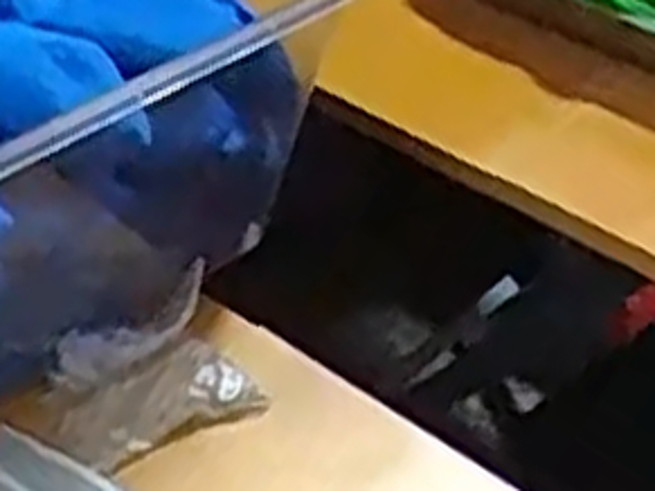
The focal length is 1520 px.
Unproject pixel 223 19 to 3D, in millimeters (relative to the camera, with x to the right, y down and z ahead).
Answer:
(-41, -89, 600)

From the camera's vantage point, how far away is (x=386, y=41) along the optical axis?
3.256 feet

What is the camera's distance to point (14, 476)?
1.800 feet

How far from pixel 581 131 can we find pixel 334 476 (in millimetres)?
390

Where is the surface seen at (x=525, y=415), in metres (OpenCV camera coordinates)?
(0.181, 0.158, 1.456)

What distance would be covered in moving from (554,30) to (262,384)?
417 millimetres

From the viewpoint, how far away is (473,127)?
0.96 meters

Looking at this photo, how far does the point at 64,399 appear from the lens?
1.893ft

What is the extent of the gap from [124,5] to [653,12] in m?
0.43

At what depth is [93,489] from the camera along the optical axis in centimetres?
54.8

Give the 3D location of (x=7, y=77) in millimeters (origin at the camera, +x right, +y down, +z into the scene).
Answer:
(-112, -59, 527)

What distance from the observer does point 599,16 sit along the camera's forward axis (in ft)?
3.02

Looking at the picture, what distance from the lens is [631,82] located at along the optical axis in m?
0.92

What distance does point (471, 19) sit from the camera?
3.266ft

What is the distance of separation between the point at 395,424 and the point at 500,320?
2.846 feet

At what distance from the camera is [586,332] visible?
1.42 meters

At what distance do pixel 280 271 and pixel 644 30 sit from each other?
66.9cm
